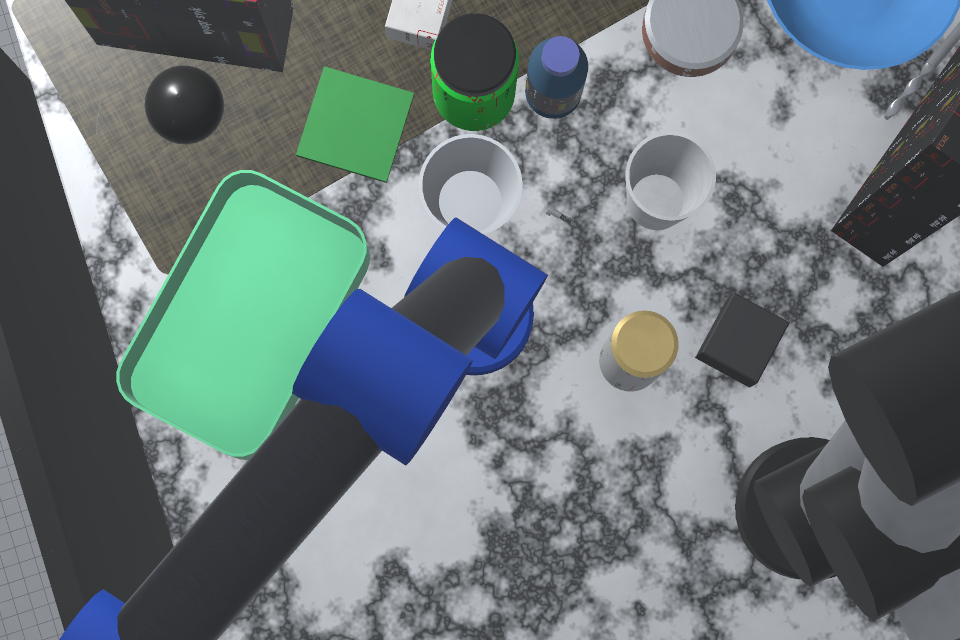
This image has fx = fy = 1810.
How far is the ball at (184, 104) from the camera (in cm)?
150.8
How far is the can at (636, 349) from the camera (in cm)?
142.0
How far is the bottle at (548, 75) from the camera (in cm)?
152.9
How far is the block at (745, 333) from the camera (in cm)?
152.0
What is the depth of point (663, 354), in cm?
141.7
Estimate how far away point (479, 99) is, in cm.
146.4
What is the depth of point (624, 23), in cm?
158.8
